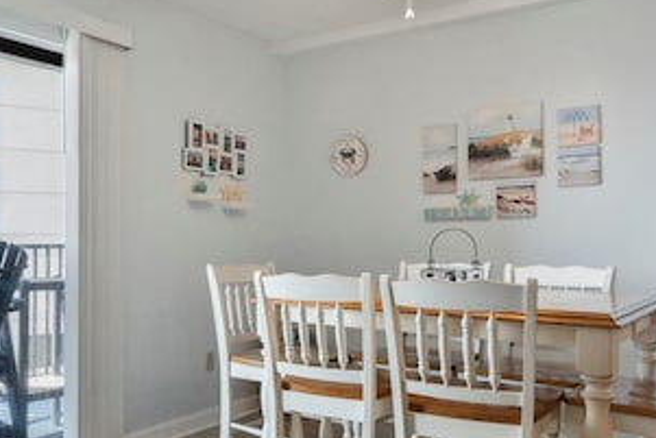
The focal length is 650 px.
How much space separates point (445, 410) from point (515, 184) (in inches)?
77.2

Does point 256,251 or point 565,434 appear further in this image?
point 256,251

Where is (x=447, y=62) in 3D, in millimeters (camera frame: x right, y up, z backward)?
(699, 939, -4032)

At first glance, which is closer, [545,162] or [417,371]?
[417,371]

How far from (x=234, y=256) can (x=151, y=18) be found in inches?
60.2

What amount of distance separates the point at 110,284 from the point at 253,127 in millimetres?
1619

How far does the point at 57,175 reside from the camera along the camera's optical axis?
3.20 metres

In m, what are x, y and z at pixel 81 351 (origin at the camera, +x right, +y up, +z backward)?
(-1.22, -0.66, -3.05)

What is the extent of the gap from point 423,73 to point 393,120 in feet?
1.11

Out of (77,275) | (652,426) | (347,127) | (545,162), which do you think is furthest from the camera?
(347,127)

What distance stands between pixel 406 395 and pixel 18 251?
2002 mm

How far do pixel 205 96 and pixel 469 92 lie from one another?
158 centimetres

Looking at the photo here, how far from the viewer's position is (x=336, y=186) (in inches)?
173

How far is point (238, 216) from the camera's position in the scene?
13.8 ft

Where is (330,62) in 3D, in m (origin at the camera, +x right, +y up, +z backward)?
(-0.01, 1.06, -4.48)

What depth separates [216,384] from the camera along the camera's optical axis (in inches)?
158

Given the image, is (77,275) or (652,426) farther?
(77,275)

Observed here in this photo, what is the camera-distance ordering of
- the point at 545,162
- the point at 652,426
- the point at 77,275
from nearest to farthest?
1. the point at 652,426
2. the point at 77,275
3. the point at 545,162

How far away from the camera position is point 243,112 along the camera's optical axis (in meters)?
4.27

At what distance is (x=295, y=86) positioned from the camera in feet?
15.2

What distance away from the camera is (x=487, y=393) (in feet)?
6.60

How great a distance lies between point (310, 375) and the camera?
2.33 m

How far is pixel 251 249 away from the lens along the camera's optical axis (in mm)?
4303
